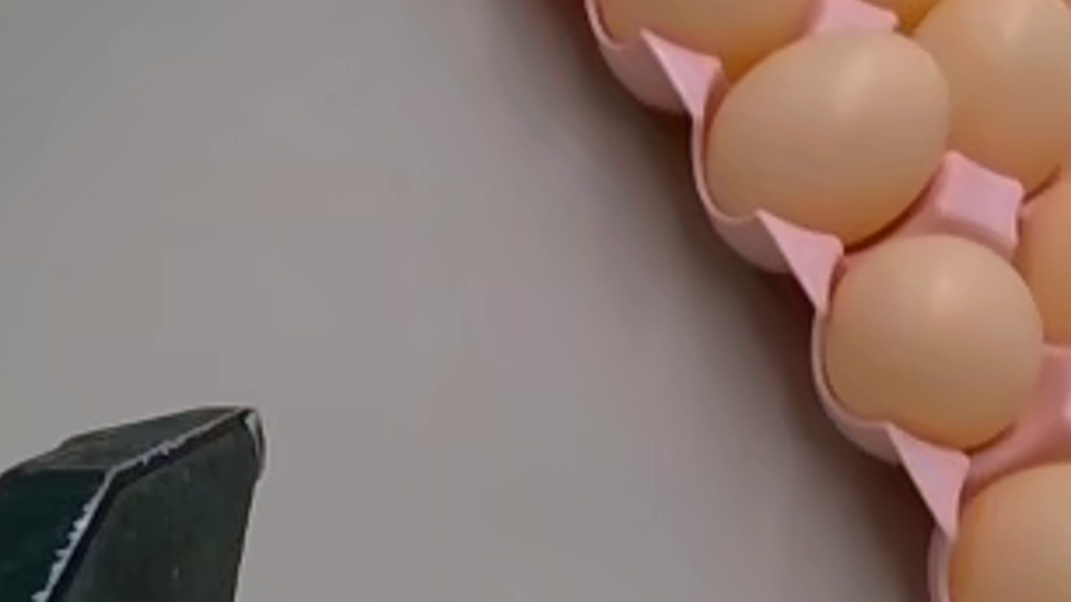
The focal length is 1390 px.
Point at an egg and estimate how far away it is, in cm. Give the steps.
Position in the image: (827, 141)
Endpoints: (721, 102), (942, 155)
Apparent size = √((942 − 721)² + (155 − 102)²) = 227 px
True size ≈ 4.2 cm
Depth = focal length × true size / apparent size = 1390 × 4.2 / 227 = 25.7 cm
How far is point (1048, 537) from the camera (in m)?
0.226
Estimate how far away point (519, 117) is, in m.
0.288
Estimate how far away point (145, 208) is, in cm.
24.9
